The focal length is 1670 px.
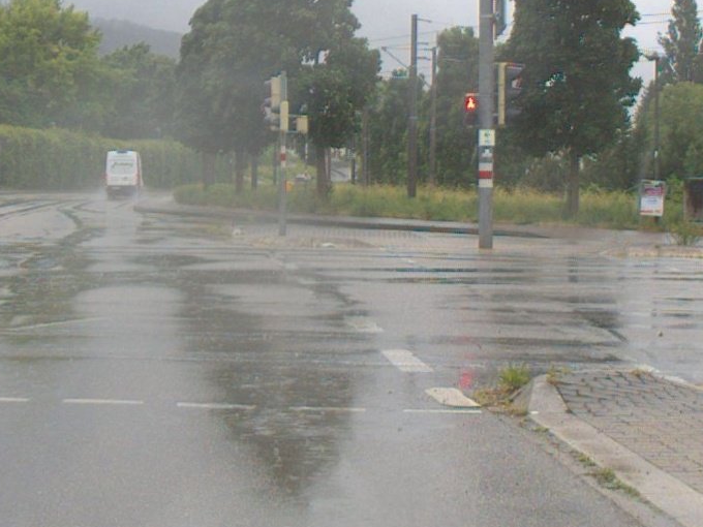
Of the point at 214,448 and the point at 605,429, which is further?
the point at 605,429

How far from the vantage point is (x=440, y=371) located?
12501 mm

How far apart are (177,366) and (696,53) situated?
16.8ft

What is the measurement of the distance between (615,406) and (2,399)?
12.5 ft

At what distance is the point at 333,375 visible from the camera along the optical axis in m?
11.9

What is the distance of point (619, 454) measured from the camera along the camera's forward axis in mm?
8870

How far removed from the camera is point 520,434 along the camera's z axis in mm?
9517

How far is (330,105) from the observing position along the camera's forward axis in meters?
53.1

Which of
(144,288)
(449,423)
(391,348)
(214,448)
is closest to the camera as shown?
(214,448)

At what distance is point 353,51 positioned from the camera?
53.7 m

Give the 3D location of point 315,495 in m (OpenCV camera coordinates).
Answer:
(-0.16, 1.00, 7.65)

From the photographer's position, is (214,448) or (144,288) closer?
(214,448)

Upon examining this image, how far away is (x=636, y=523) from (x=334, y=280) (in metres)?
14.8

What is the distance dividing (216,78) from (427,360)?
4132cm

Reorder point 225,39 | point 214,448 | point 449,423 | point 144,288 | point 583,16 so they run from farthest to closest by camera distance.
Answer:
1. point 225,39
2. point 583,16
3. point 144,288
4. point 449,423
5. point 214,448

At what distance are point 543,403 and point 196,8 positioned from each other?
56.0 m

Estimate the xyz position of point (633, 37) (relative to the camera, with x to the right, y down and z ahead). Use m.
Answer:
(7.81, -6.01, 47.25)

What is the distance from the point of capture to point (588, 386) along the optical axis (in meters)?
10.9

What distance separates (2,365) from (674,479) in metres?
5.77

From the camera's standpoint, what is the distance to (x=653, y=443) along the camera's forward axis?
9298 mm

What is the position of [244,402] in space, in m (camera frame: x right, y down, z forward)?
(-0.67, 0.82, 10.43)

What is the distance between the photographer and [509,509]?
24.4 ft

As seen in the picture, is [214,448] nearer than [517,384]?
Yes
